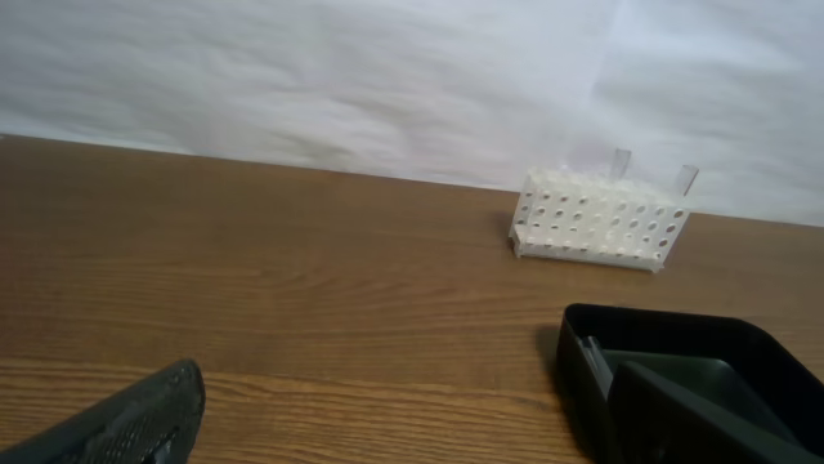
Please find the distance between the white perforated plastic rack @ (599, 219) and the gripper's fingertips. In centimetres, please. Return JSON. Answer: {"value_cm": 42.8}
